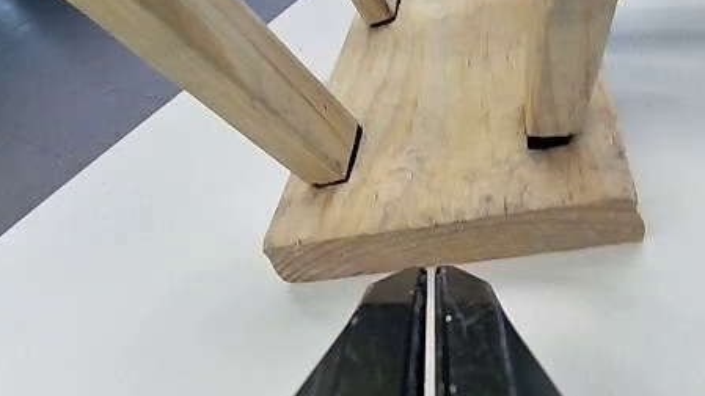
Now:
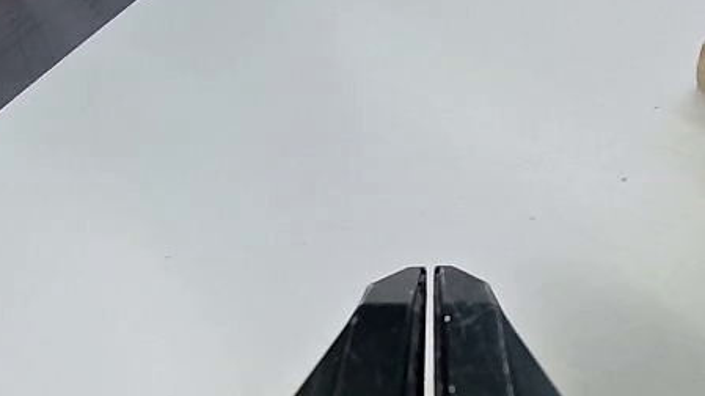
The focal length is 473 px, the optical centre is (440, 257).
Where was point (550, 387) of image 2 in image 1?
on the gripper
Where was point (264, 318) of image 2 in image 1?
out of view
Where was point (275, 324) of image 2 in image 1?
out of view
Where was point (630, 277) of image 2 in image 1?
out of view
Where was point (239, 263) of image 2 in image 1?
out of view
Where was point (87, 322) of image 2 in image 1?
out of view
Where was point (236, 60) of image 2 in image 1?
out of view
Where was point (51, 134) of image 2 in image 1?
out of view
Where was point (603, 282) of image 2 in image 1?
out of view
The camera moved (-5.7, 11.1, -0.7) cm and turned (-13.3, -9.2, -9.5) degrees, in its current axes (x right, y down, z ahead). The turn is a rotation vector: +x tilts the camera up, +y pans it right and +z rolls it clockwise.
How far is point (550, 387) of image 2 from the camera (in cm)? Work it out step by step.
In image 1: it moves with the camera, so can't triangulate
Estimated depth ≈ 6.5 cm
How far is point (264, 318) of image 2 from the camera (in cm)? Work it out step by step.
In image 1: out of view, so can't triangulate
Estimated depth ≈ 15.1 cm
